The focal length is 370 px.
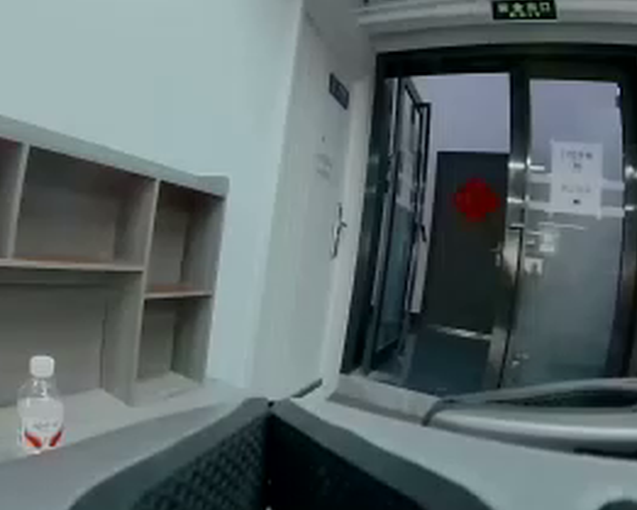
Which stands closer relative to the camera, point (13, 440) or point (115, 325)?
point (13, 440)

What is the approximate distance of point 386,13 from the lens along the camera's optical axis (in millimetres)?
2182

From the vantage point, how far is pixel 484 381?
2411 millimetres

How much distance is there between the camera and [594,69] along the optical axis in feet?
6.649

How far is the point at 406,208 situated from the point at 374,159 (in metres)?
0.510

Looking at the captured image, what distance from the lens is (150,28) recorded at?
79.4 cm

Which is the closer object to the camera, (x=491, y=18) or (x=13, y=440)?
(x=13, y=440)

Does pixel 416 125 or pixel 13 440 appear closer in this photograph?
pixel 13 440

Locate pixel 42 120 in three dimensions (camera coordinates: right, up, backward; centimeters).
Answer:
(-56.6, 27.5, -60.1)

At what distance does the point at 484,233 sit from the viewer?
2.595m

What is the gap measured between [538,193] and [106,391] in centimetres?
255.6

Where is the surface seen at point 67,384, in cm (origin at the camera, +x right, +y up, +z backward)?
(-59.2, -32.5, -74.1)

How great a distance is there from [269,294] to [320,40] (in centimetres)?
132.5

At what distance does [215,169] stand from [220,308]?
48.6cm

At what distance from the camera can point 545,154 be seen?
222.5 centimetres

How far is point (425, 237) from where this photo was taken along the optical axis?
9.393ft

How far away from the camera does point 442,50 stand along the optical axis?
2403 mm
